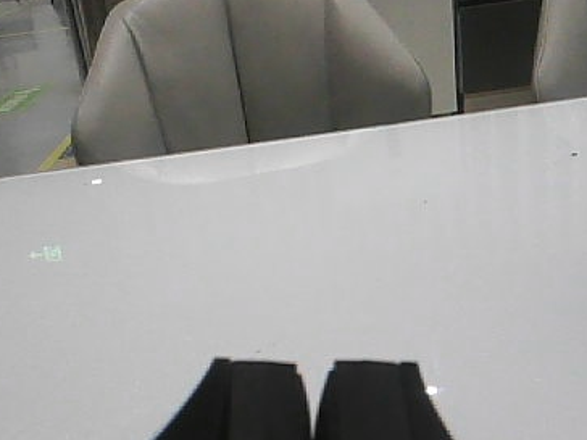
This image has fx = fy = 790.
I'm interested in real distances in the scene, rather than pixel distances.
(1) What's the as-the-crow-flies distance from pixel (149, 178) to pixel (537, 115)? Reply in plain English.
Solution: 0.424 meters or so.
(2) For my depth test, please say which of pixel (52, 250) and pixel (410, 403) is the farther object. Reply in plain English.
Solution: It's pixel (52, 250).
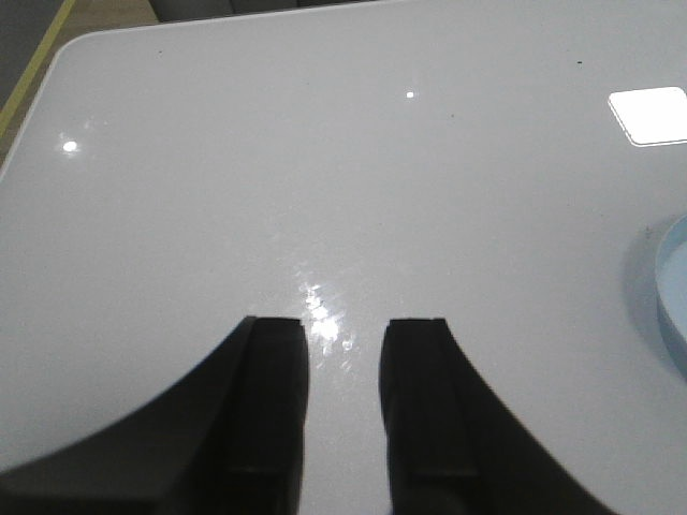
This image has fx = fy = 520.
(3) What's the as-the-crow-flies distance from pixel (609, 41) to pixel (495, 333)? Reply in plain English.
Solution: 0.414 meters or so.
(4) For my depth test, please say which of pixel (609, 41) and pixel (38, 405) is the farther object. Reply in plain English.
Solution: It's pixel (609, 41).
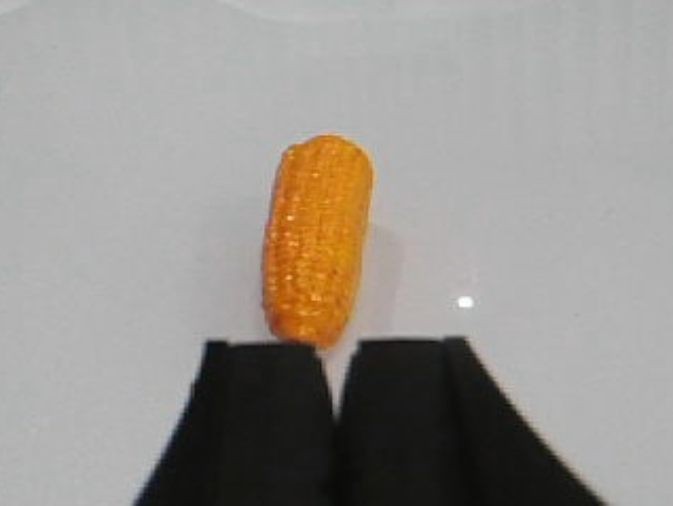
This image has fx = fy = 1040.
(5) What's the as-the-crow-flies distance from pixel (451, 117) to pixel (100, 119)? Reply in plain English.
Solution: 0.216 meters or so.
(6) For my depth test, please say which of pixel (329, 464) and pixel (339, 172) is the farther object. Reply in plain English.
Solution: It's pixel (339, 172).
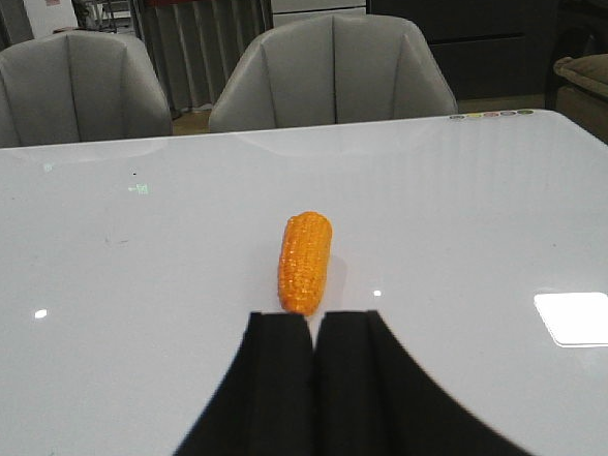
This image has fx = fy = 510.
(7) What's the as-the-crow-flies distance from pixel (337, 270) to pixel (263, 124)? Reply in plain English.
Solution: 0.606 meters or so.
(8) For my depth test, please say which of pixel (478, 190) and pixel (337, 270) is the farther object. Reply in plain English.
Solution: It's pixel (478, 190).
